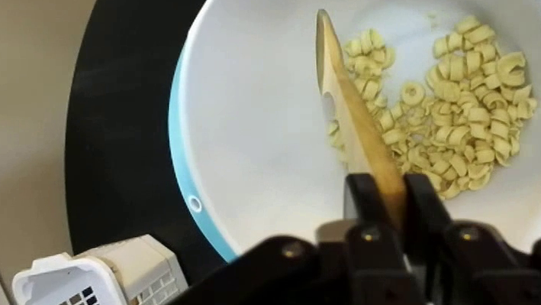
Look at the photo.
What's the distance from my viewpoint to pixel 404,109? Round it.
That's 48 cm.
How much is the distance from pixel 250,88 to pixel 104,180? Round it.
Close to 38 cm.
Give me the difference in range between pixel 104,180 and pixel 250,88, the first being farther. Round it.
Estimated 31 cm.
